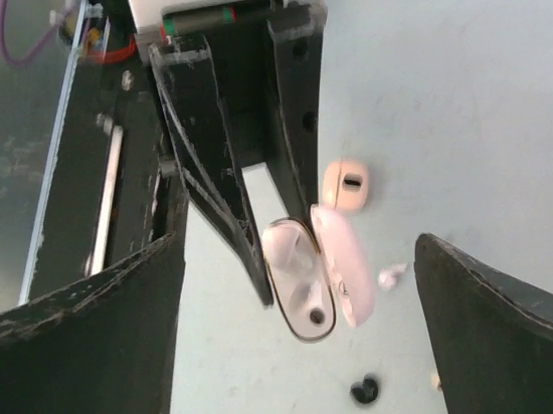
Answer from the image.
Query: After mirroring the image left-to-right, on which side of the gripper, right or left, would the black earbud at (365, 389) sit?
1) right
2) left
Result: 2)
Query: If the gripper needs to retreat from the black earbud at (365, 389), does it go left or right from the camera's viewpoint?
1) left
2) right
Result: 1)
